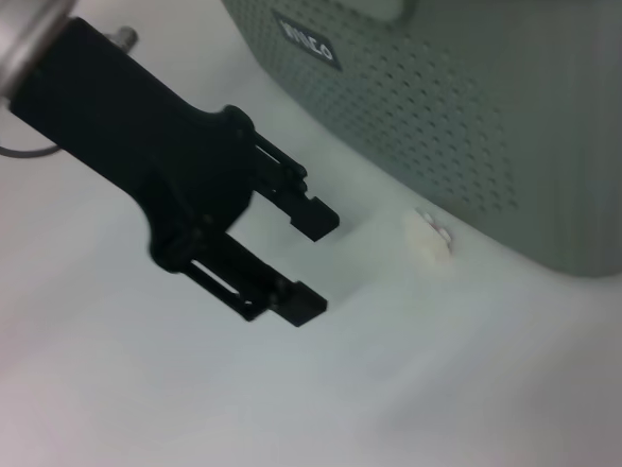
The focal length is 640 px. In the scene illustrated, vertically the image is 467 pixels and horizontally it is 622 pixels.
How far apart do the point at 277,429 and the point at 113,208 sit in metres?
0.228

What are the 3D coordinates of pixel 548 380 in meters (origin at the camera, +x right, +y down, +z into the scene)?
(0.112, 0.070, 0.308)

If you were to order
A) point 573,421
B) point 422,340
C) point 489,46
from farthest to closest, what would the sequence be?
point 422,340 → point 573,421 → point 489,46

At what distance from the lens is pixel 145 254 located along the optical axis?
44.6 cm

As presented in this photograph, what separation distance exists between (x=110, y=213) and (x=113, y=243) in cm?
2.9

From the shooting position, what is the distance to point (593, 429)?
290mm

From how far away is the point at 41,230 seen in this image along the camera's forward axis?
0.498 meters

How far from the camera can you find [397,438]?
12.52 inches

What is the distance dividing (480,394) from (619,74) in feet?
0.567

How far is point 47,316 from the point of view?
0.448 meters

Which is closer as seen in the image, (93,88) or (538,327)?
(93,88)

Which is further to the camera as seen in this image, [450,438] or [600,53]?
[450,438]

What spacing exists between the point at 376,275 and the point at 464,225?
0.057 meters

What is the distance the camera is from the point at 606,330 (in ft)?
1.018

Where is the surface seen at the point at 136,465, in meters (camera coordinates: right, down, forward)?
(-0.098, 0.130, 0.362)

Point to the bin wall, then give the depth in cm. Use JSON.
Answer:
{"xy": [470, 93], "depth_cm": 25.2}

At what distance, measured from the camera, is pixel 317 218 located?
0.362 meters

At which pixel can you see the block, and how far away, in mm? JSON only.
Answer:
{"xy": [428, 237], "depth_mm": 359}

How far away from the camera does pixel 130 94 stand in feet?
0.768
